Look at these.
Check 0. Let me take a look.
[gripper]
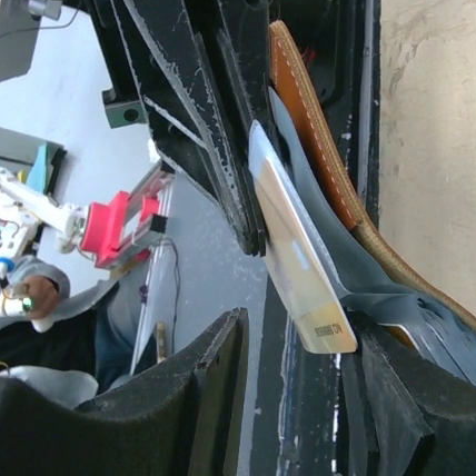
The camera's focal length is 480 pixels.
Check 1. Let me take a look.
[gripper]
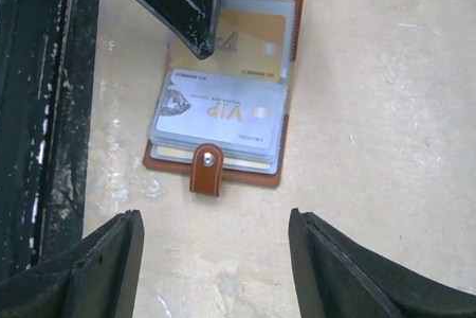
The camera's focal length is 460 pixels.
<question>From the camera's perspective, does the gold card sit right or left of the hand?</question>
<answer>right</answer>
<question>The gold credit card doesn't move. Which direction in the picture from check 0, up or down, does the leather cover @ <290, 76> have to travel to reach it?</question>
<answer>down</answer>
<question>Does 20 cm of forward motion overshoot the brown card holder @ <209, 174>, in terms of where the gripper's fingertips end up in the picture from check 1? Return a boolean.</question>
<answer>true</answer>
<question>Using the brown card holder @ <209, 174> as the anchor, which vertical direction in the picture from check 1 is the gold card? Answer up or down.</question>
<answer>up</answer>
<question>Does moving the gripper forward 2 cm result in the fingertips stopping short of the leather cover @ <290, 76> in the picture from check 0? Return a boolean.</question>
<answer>true</answer>
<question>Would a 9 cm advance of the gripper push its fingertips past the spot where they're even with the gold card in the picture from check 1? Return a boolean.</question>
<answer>false</answer>
